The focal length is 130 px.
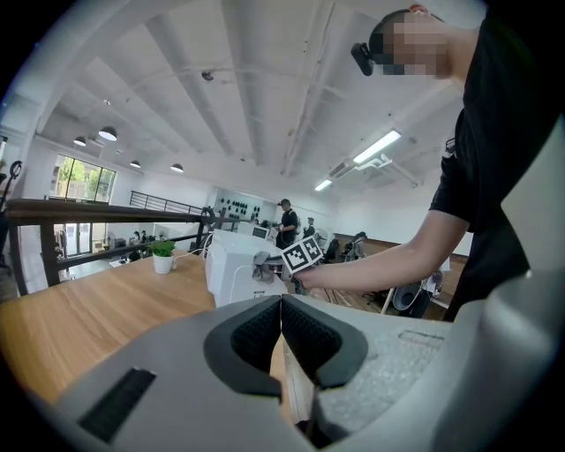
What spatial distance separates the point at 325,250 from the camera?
17.209 ft

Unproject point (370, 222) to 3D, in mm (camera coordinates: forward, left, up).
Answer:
(3630, -2677, 152)

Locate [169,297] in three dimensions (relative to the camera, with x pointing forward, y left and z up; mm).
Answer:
(404, 444, -275)

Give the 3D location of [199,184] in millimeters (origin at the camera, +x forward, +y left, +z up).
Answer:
(5158, 3570, 1915)

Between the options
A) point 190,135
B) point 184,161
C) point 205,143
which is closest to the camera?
point 190,135

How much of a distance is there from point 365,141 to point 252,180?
14.074 ft

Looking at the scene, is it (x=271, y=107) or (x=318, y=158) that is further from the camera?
(x=318, y=158)

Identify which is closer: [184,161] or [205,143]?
[205,143]

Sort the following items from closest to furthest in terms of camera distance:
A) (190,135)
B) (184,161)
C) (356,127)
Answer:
(356,127), (190,135), (184,161)

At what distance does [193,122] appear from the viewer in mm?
3156

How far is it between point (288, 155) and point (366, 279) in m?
4.48

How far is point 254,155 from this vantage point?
462.7 cm

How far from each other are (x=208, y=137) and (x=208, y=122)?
39.70 inches

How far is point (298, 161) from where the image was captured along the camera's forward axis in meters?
4.43

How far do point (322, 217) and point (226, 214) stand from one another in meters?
4.22

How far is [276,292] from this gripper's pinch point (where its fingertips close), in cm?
46.2

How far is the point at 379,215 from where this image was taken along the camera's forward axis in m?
3.37

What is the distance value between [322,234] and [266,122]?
4.41 metres

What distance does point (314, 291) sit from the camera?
2573 millimetres

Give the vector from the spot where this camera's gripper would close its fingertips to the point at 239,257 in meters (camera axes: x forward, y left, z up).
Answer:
(0.308, 0.145, -0.042)

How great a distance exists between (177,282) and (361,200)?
200.35 inches

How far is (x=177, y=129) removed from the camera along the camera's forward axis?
10.680 ft

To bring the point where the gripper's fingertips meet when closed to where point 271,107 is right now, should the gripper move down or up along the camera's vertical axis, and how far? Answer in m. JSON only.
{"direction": "up", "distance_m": 2.816}

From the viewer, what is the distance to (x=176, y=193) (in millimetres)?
4997

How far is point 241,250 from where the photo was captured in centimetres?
46.0

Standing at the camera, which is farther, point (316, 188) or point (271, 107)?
point (316, 188)

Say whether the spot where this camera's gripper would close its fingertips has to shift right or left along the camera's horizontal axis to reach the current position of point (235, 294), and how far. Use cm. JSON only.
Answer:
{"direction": "left", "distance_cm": 17.0}
